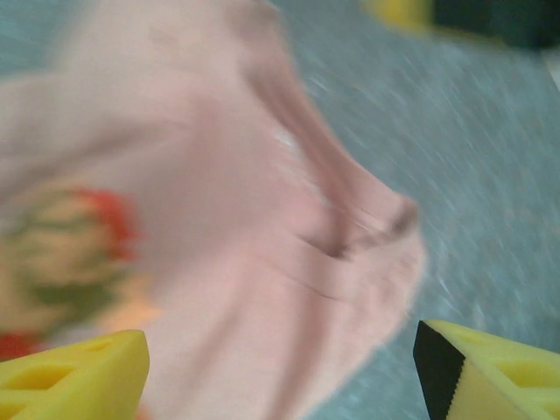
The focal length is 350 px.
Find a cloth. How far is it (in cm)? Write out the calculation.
Location: (284, 257)
Edge pixels: (76, 20), (338, 385)
Size in the image = √((338 − 76)² + (385 − 20)²) = 449 px
Physical size ≈ 28.2 cm
Distance from the camera = focal length × physical size / size in the image = 350 × 28.2 / 449 = 22.0 cm
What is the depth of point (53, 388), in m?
0.061
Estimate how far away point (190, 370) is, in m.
0.191
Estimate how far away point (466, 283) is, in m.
0.298
